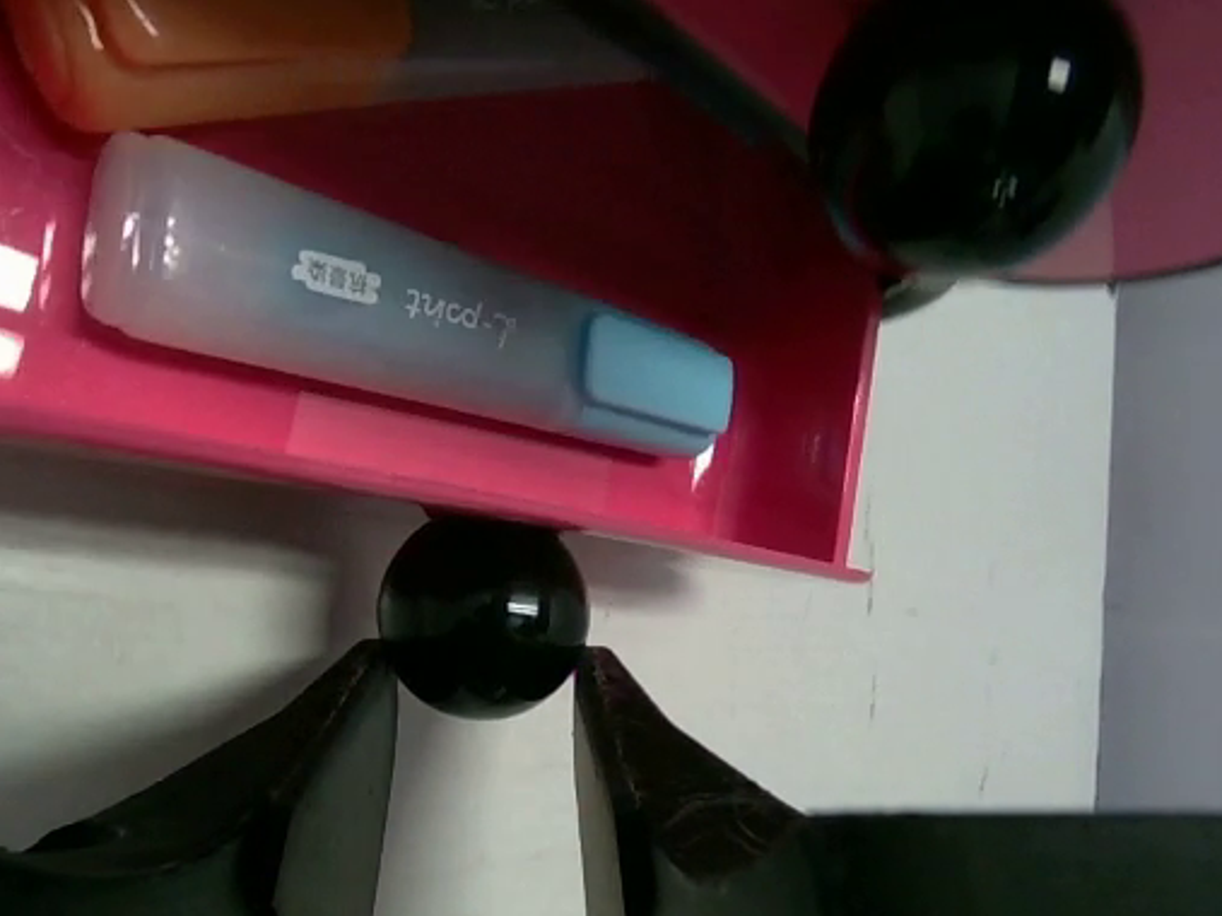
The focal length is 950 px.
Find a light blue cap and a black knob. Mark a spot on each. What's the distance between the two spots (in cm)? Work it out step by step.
Light blue cap: pixel (656, 391), depth: about 16.9 cm
Black knob: pixel (977, 109), depth: about 9.2 cm
Offset across the image: about 2.5 cm
Depth offset = 16.9 - 9.2 = 7.7 cm
Straight-line distance = sqrt(offset across the image^2 + depth offset^2) = sqrt(2.5^2 + 7.7^2) = 8.1 cm
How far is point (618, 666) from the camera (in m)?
0.131
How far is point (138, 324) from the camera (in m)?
0.119
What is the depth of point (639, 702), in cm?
11.4
